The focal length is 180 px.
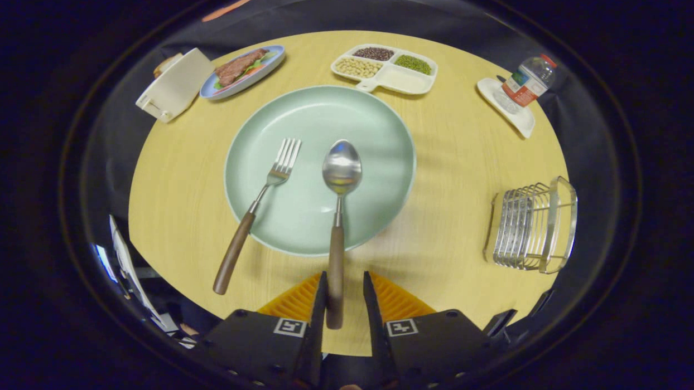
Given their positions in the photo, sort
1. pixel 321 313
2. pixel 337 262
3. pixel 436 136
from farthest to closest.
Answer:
pixel 436 136 → pixel 337 262 → pixel 321 313

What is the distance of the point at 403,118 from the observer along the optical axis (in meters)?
0.201

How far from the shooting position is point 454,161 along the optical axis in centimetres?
18.6

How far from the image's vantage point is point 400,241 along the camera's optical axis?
171 mm

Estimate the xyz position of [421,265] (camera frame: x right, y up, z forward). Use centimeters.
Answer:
(7.8, -8.5, 16.4)

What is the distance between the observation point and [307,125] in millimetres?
198

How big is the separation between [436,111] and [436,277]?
243 mm

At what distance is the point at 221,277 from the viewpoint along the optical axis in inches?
4.53

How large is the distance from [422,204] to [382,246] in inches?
2.58

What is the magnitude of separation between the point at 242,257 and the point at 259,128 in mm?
183

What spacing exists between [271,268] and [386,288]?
0.130m

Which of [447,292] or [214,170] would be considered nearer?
[447,292]

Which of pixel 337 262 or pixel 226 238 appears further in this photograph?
pixel 226 238

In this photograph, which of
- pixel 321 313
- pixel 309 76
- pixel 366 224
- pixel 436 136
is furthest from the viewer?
pixel 309 76

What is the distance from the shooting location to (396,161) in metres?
0.175

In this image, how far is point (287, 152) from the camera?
0.633 ft

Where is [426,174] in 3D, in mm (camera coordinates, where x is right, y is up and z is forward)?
(88, 27, 184)

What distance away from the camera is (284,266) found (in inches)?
6.81

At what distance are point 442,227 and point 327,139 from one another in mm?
170

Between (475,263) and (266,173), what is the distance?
0.900ft

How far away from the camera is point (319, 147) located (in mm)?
193

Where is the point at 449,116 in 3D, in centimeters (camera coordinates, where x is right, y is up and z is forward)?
(14.4, 12.9, 20.0)

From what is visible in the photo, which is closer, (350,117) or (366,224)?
(366,224)
